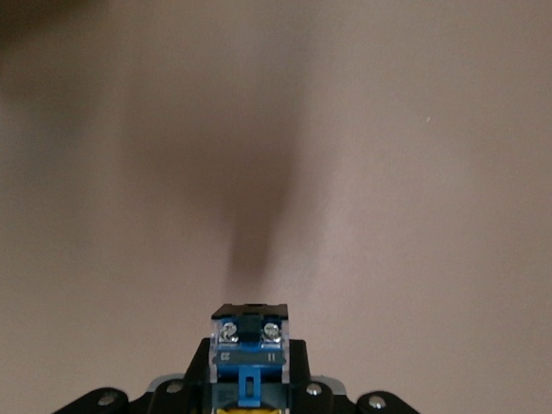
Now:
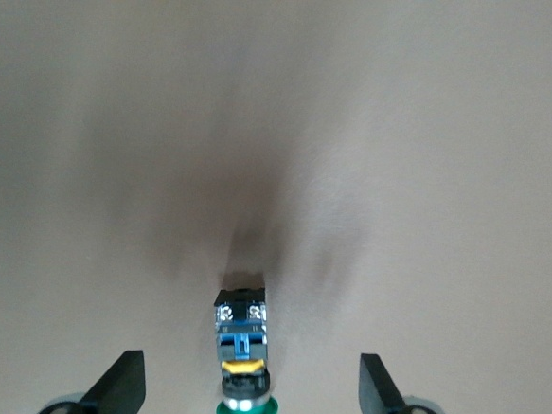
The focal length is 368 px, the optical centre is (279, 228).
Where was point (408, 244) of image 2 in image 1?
[330, 286]
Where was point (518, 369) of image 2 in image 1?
[440, 364]
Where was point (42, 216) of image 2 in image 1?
[57, 315]
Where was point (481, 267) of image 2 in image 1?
[393, 293]
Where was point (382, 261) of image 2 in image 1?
[313, 302]
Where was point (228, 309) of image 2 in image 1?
moved
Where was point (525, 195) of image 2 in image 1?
[416, 231]
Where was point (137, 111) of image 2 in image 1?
[107, 228]
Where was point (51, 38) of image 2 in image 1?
[36, 189]
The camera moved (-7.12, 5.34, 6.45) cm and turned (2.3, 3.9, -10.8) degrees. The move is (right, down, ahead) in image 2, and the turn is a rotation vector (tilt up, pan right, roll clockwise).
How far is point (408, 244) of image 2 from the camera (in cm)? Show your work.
In image 1: (330, 286)
Lens distortion: small
Without the rotation = (330, 286) rotated by (-2.3, -3.9, 10.8) degrees = (292, 307)
Shift in x = 292 - 408 = -116 px
Pixels from centre = 292 - 279 = 13 px
Depth = (focal length * move right - pixels from centre * move ahead) / shift = (368 * (-7.12) - 13 * 6.45) / (-116) = (-2620.16 - 83.85) / (-116) = -2704.01 / (-116) = 23.3 cm
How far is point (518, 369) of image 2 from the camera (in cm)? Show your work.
In image 1: (440, 364)
Lens distortion: small
Without the rotation = (440, 364) rotated by (-2.3, -3.9, 10.8) degrees = (384, 403)
Shift in x = 384 - 518 = -134 px
Pixels from centre = 384 - 279 = 105 px
Depth = (focal length * move right - pixels from centre * move ahead) / shift = (368 * (-7.12) - 105 * 6.45) / (-134) = (-2620.16 - 677.25) / (-134) = -3297.41 / (-134) = 24.6 cm
